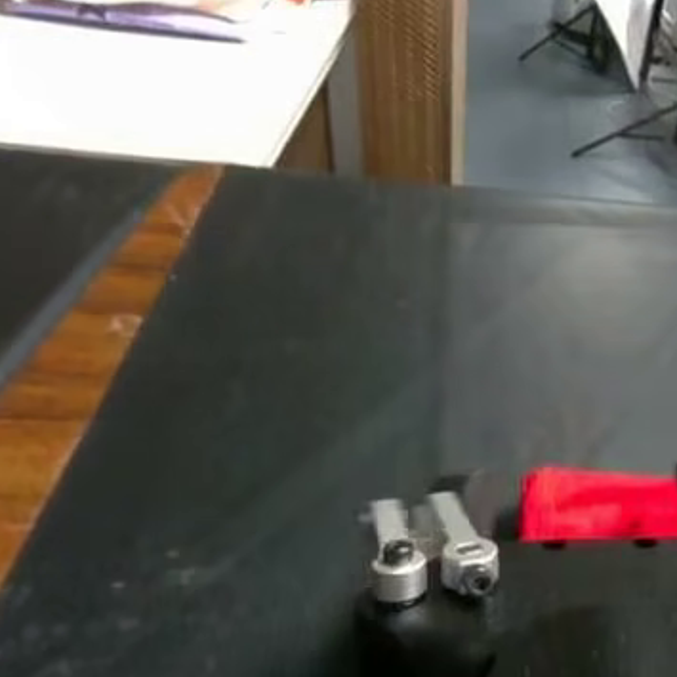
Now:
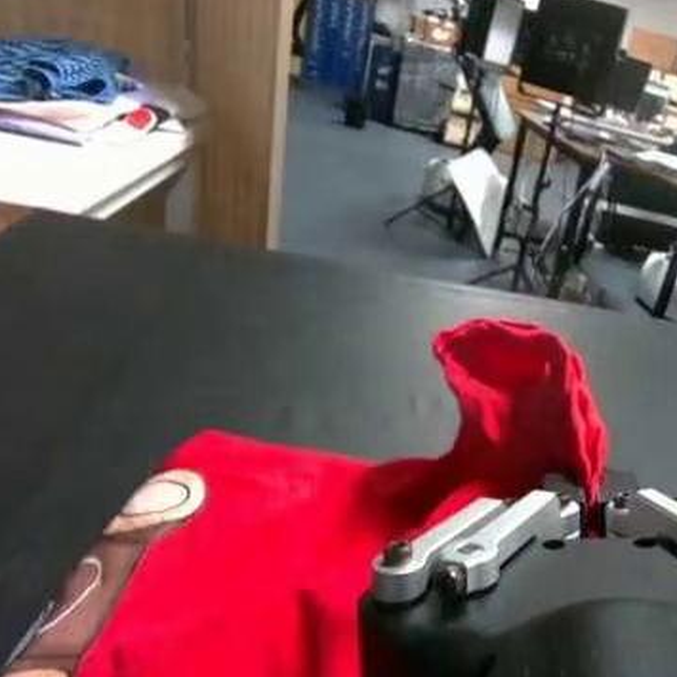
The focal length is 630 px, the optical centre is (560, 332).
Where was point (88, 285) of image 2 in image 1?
[335, 312]
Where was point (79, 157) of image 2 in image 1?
[245, 58]
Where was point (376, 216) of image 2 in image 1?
[507, 51]
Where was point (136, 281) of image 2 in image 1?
[391, 291]
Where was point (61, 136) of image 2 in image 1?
[220, 32]
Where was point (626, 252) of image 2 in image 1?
out of view
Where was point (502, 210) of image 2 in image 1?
[650, 31]
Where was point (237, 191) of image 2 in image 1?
[409, 66]
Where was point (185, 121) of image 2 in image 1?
out of view
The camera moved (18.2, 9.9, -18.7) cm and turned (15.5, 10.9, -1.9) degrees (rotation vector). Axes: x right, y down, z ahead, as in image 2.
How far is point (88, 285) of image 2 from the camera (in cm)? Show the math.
Match in image 1: (335, 312)
Lens distortion: small
Corrected for the turn = (335, 312) rotated by (-15.5, -10.9, 1.9) degrees = (176, 482)
Disparity in y = 482 − 285 = 197 px
Pixels from centre = 482 − 332 = 150 px
Depth = (focal length × move down − pixels from centre × move ahead) ÷ disparity = (630 × 9.9 − 150 × (-18.7)) ÷ 197 = (6237 − (-2805)) ÷ 197 = 9042 ÷ 197 = 45.9 cm
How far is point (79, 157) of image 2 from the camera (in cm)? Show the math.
Match in image 1: (245, 58)
Lens distortion: too large to triangulate
Depth ≈ 71.2 cm
